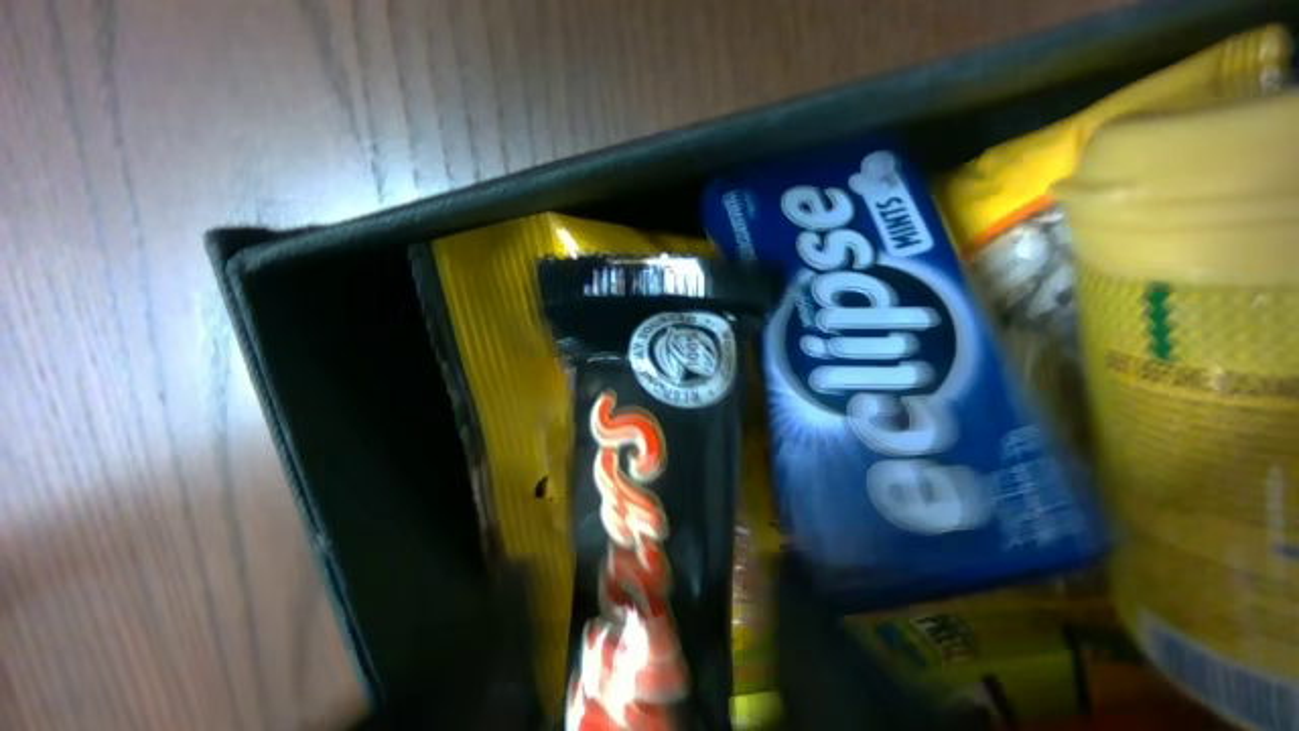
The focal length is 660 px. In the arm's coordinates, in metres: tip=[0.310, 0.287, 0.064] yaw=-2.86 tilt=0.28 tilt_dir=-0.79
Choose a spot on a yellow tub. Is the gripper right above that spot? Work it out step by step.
Yellow tub: pixel (1198, 366)
Where the gripper would land: (642, 604)
Gap right in the image ≈ 0.071 m
Gap up in the image ≈ 0.036 m
Image right, in the arm's axes = (cos(yaw), sin(yaw)) = (cos(-2.86), sin(-2.86)) = (-0.961, -0.278)
Image up, in the arm's axes = (-sin(yaw), cos(yaw)) = (0.278, -0.961)
Move = gap right * image right + gap up * image up = 0.071 * (-0.961, -0.278) + 0.036 * (0.278, -0.961) = (-0.058, -0.054) m
New position = tip + move = (0.310, 0.287) + (-0.058, -0.054) = (0.252, 0.233) m
Distance to move = sqrt((-0.058)^2 + (-0.054)^2) = 0.079 m
Lined up (within 0.02 m)? 0.079 >= 0.02, so no
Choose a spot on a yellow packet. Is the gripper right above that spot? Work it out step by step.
Yellow packet: pixel (488, 386)
Where the gripper would land: (642, 604)
Gap right in the image ≈ -0.032 m
Gap up in the image ≈ 0.025 m
Image right, in the arm's axes = (cos(yaw), sin(yaw)) = (cos(-2.86), sin(-2.86)) = (-0.961, -0.278)
Image up, in the arm's axes = (-sin(yaw), cos(yaw)) = (0.278, -0.961)
Move = gap right * image right + gap up * image up = -0.032 * (-0.961, -0.278) + 0.025 * (0.278, -0.961) = (0.038, -0.015) m
New position = tip + move = (0.310, 0.287) + (0.038, -0.015) = (0.348, 0.272) m
Distance to move = sqrt(0.038^2 + (-0.015)^2) = 0.041 m
Lined up (within 0.02 m)? 0.041 >= 0.02, so no
